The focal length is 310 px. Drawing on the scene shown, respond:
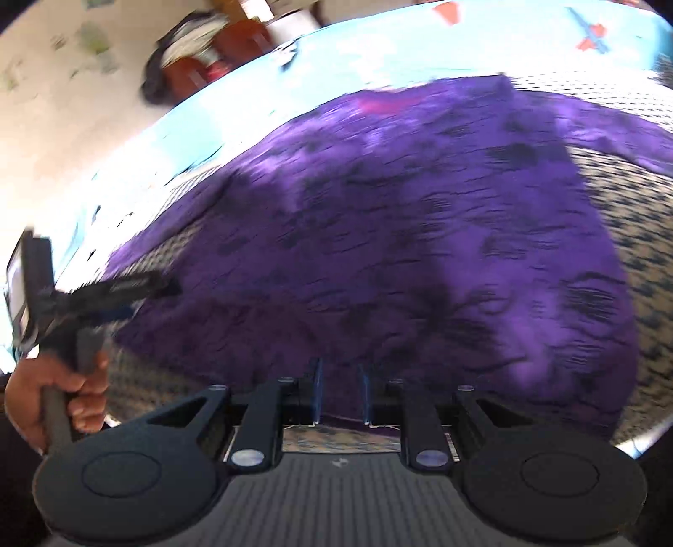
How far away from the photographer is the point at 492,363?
0.159 meters

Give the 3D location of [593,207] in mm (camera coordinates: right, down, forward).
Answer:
(206, -69, 185)

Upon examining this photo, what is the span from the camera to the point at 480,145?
0.965 ft

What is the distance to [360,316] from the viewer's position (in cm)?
21.5

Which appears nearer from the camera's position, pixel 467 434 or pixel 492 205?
pixel 467 434

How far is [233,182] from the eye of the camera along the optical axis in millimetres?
437

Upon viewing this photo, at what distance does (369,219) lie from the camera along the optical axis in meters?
0.279

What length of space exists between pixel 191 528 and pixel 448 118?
1.455 ft

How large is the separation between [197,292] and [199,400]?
265 mm

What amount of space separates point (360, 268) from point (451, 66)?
47.7cm

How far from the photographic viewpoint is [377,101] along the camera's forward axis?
1.421 ft

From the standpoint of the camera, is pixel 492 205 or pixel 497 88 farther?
pixel 497 88

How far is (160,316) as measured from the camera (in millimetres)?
314

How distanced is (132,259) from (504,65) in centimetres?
77.4

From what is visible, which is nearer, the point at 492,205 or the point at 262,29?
the point at 492,205

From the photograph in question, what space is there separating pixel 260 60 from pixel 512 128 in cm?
51.0

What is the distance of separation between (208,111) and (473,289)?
670 millimetres

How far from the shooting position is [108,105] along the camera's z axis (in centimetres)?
111.9

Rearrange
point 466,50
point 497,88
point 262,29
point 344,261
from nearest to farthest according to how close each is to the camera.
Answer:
point 344,261 < point 497,88 < point 466,50 < point 262,29

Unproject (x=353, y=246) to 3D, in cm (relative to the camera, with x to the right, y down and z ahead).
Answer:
(1.2, -3.9, 26.4)

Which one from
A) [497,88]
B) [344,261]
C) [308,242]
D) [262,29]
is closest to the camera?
[344,261]

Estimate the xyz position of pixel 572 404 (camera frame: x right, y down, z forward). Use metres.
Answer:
(0.126, 0.060, 0.127)

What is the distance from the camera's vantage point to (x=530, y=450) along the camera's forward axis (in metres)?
0.052
